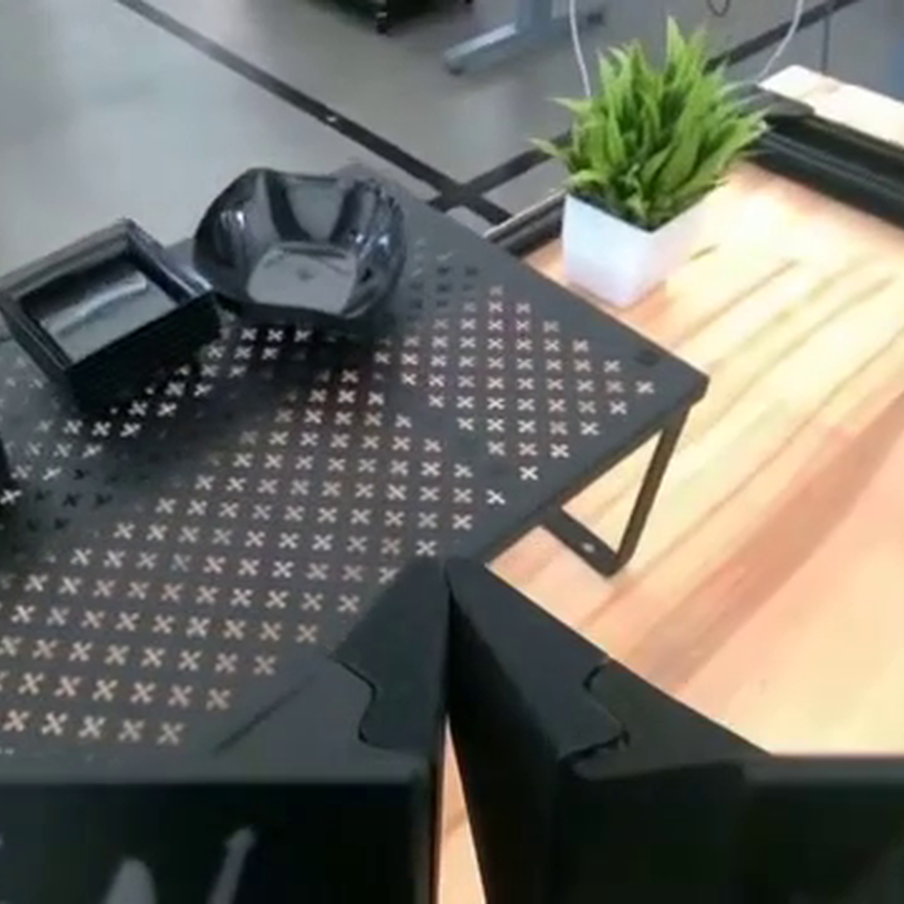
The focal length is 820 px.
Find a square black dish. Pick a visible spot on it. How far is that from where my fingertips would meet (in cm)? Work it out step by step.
Where the fingertips would meet: at (448, 602), depth ≈ 11.0 cm
Square black dish: at (106, 310), depth ≈ 30.9 cm
Ahead = object depth - fingertip depth = 30.9 - 11.0 = 19.9 cm
Right of the fingertips ≈ -11.2 cm
Down from the fingertips ≈ -7.6 cm
Distance = sqrt(ahead^2 + right^2 + down^2) = sqrt(19.9^2 + (-11.2)^2 + (-7.6)^2) = 24.1 cm
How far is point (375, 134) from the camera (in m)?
2.441
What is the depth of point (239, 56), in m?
2.819
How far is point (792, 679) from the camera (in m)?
0.375
